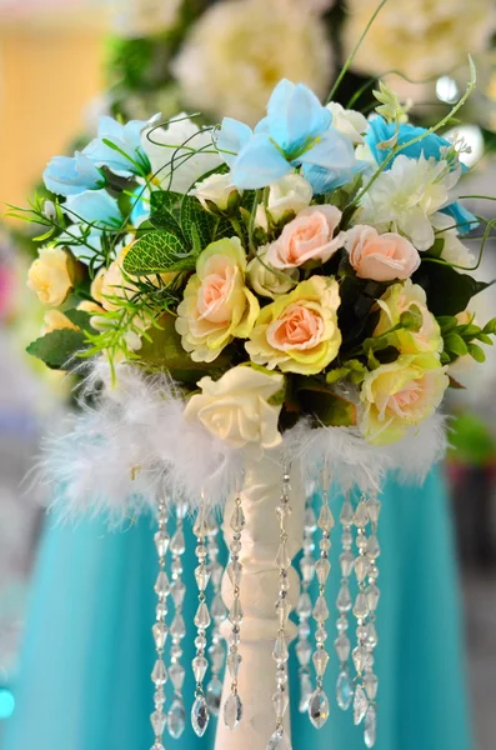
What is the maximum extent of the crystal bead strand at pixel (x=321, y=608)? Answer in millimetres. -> 161
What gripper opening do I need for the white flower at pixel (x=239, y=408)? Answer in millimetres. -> 53
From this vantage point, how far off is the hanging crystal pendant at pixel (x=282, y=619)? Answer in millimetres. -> 792
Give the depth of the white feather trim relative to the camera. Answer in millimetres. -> 755
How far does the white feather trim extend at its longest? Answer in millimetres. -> 244
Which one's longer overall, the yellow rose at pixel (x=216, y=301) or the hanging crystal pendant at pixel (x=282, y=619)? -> hanging crystal pendant
